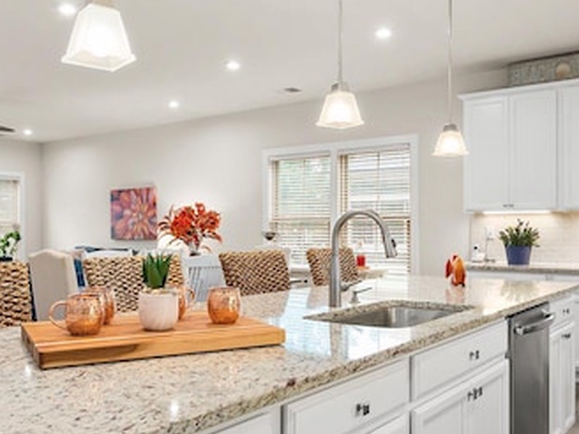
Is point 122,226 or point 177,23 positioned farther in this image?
point 122,226

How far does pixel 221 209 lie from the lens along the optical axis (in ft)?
25.3

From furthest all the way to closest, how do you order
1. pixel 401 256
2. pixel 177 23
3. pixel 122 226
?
1. pixel 122 226
2. pixel 401 256
3. pixel 177 23

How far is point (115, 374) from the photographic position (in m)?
1.23

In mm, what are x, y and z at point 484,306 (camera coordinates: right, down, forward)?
(791, 365, 2427)

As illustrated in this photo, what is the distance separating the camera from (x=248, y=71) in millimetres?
5695

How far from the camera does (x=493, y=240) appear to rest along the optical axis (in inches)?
224

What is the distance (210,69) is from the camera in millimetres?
5636

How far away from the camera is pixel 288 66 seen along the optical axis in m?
5.52

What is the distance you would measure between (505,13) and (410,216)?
2384 millimetres

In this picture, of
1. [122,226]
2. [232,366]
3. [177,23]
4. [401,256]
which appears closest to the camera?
[232,366]

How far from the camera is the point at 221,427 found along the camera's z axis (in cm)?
104

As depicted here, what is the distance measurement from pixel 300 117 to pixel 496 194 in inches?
99.7

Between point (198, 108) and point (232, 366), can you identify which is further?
point (198, 108)

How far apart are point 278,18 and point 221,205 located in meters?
3.68

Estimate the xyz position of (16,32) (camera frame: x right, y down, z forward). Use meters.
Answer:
(-2.08, -1.40, 4.57)

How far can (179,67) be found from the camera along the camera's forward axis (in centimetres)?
557

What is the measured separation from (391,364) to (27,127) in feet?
26.6

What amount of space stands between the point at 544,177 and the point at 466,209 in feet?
2.42

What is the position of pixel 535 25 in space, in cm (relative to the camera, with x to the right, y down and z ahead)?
(180, -140, 452)

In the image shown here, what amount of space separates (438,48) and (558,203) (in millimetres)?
1631

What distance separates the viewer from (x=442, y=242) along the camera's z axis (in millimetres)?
5947

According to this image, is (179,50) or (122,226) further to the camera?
(122,226)
